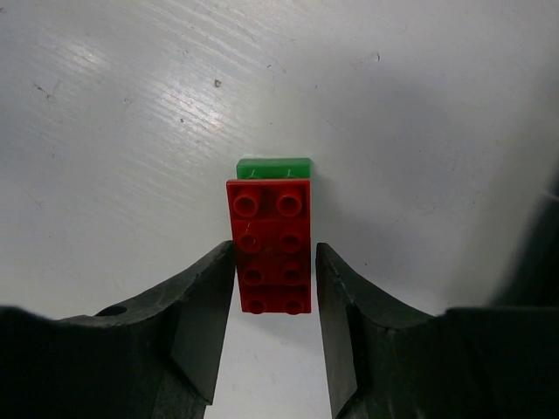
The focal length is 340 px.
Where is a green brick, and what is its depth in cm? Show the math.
Location: (249, 168)
Edges: (237, 168), (310, 168)
Size in the image = 310 - 237 = 73 px
Actual size ≈ 3.1 cm
Distance = focal length * actual size / size in the image = 340 * 3.1 / 73 = 14.4 cm
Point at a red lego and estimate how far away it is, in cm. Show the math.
Location: (268, 209)
Edges: (235, 247), (310, 246)
Size in the image = sqrt((310 - 235)^2 + (247 - 246)^2) = 75 px
Actual size ≈ 3.1 cm
Distance = focal length * actual size / size in the image = 340 * 3.1 / 75 = 14.1 cm
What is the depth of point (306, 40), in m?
0.130
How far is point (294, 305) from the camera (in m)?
0.155
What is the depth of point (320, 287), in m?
0.133
